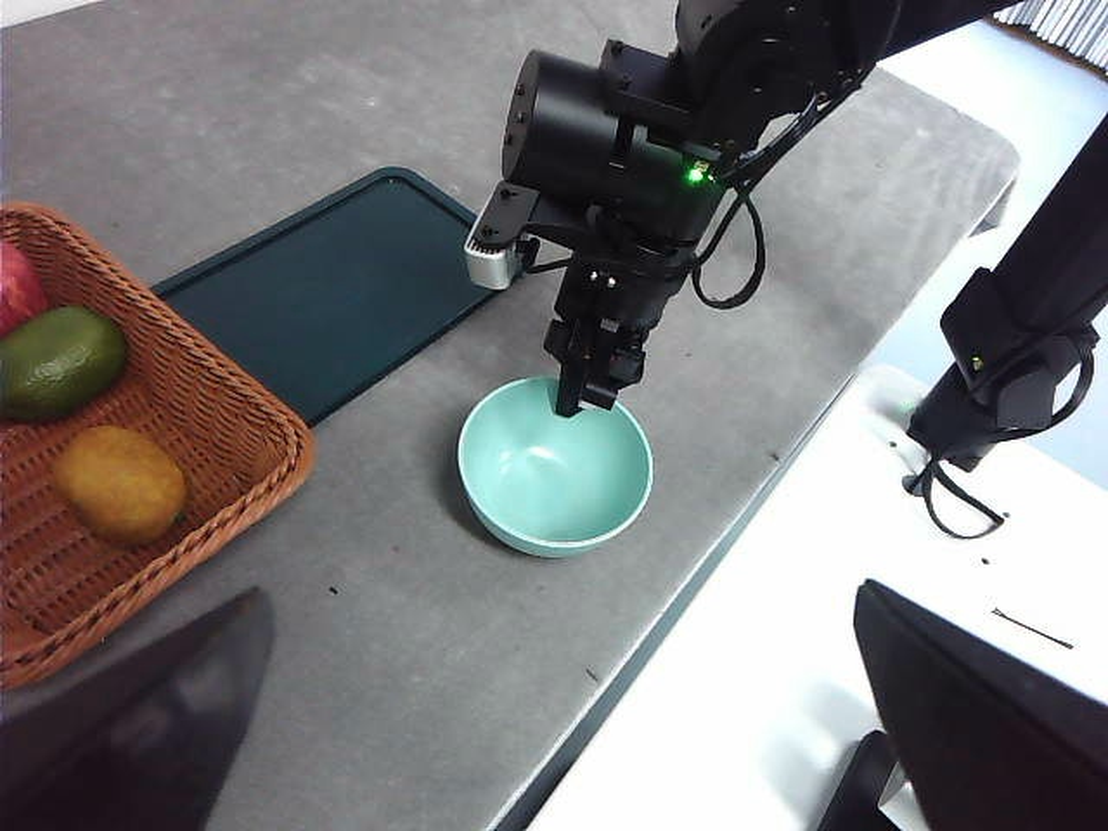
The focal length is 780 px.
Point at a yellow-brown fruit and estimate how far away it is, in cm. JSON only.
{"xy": [122, 483], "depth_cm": 41.8}
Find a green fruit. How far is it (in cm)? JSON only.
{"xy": [57, 362], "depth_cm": 45.4}
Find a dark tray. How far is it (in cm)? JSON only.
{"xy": [340, 286], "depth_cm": 60.1}
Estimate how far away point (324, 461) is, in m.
0.511
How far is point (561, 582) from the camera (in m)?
0.490
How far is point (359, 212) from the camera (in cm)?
65.5
